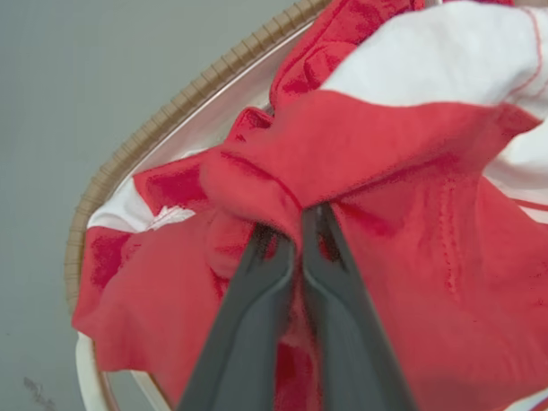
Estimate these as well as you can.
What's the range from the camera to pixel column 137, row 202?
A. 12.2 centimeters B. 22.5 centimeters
B. 22.5 centimeters
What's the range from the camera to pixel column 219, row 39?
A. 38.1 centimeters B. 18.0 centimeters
A. 38.1 centimeters
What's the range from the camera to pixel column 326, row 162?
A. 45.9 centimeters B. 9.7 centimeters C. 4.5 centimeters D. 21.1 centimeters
B. 9.7 centimeters
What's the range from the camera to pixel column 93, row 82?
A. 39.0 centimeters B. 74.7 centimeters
A. 39.0 centimeters
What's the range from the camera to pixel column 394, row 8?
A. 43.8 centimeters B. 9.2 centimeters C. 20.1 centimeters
C. 20.1 centimeters
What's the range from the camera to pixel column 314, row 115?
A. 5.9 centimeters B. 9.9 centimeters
B. 9.9 centimeters
